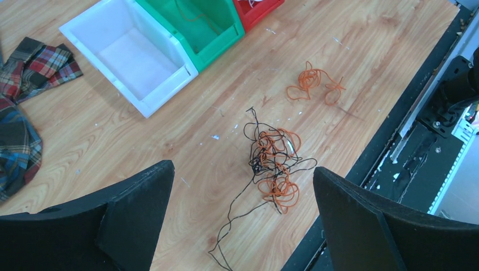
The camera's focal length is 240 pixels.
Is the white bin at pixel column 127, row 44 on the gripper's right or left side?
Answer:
left
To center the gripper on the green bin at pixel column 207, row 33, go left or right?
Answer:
left
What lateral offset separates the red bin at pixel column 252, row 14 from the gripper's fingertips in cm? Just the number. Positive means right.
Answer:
0.9
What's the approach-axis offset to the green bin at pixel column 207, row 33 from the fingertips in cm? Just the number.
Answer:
38.6
